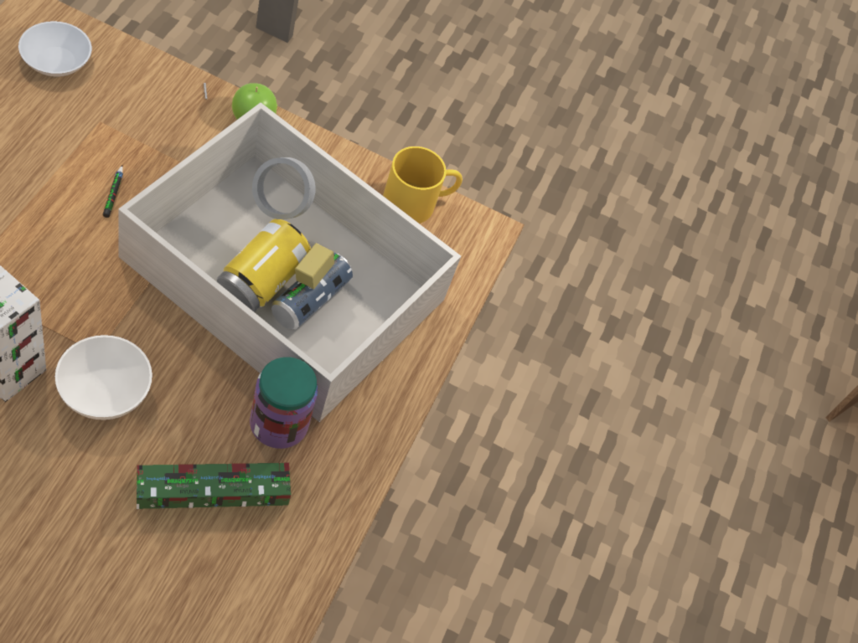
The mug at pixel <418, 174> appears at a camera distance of 2.1 m.
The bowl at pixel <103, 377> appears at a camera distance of 1.8 m.
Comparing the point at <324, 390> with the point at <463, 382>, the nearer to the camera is the point at <324, 390>.
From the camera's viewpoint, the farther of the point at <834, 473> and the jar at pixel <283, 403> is the point at <834, 473>.
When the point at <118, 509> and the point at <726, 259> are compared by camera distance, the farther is the point at <726, 259>.
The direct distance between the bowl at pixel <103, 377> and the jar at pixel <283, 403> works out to 0.3 m.
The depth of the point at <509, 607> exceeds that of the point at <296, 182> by 0.7 m.
